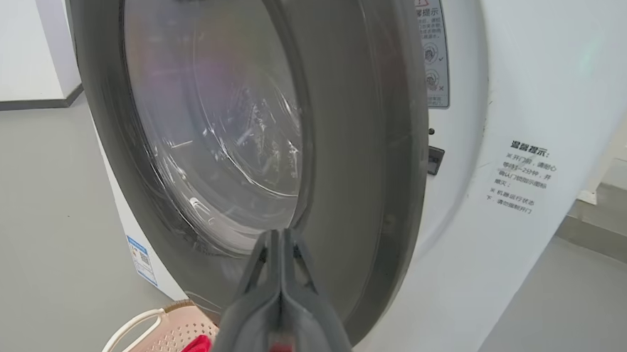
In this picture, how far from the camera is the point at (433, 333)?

328 millimetres

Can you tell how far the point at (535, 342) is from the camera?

714 millimetres

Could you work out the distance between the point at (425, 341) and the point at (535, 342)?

522 millimetres

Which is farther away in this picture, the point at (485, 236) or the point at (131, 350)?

the point at (131, 350)

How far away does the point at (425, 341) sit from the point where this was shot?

337 millimetres

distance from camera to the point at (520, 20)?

210 millimetres

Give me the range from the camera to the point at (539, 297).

816 millimetres

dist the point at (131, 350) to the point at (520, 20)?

519 millimetres

